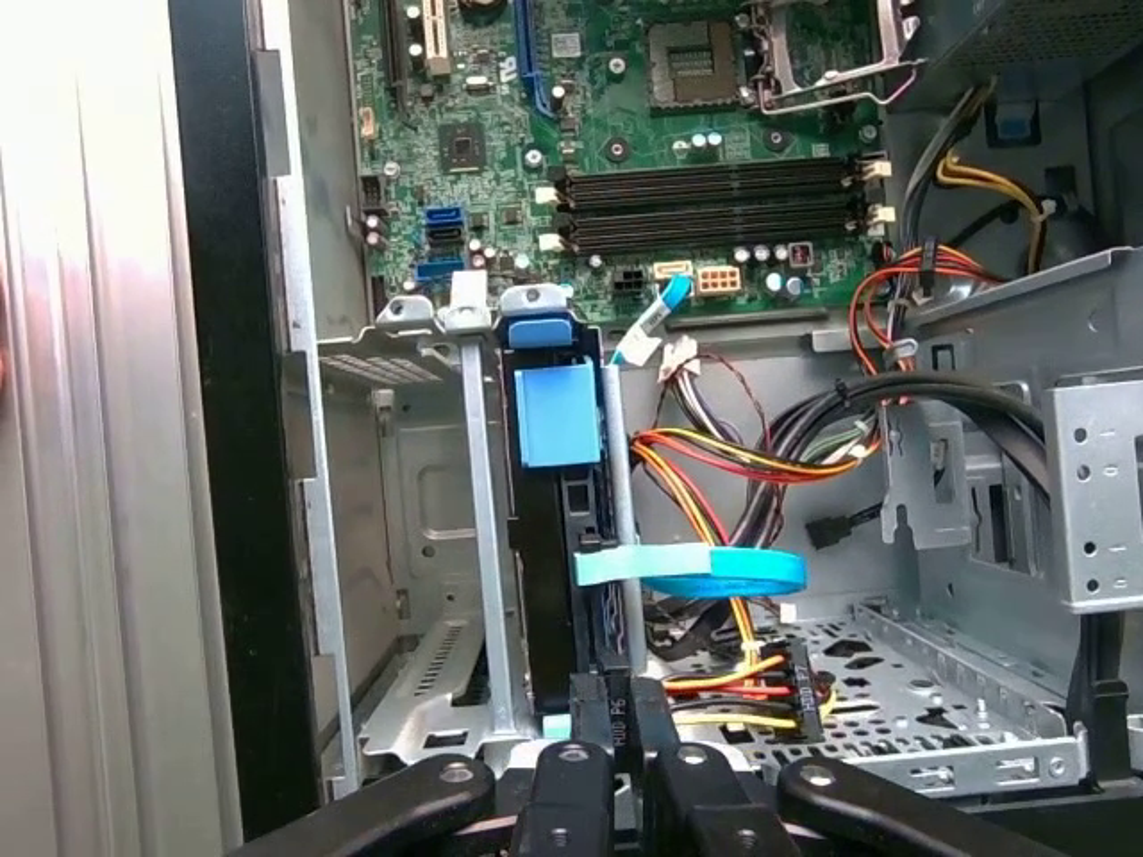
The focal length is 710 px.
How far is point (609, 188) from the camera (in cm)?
32.5
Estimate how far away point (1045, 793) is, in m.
0.179
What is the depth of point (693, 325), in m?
0.340
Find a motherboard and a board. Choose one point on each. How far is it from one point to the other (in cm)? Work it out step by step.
Motherboard: at (584, 147), depth ≈ 33.0 cm
Board: at (581, 36), depth ≈ 33.1 cm
Offset across the image ≈ 5.3 cm
Depth offset = 33.1 − 33.0 = 0.1 cm
Total distance = √(offset across the image² + depth offset²) = √(5.3² + 0.1²) = 5.3 cm
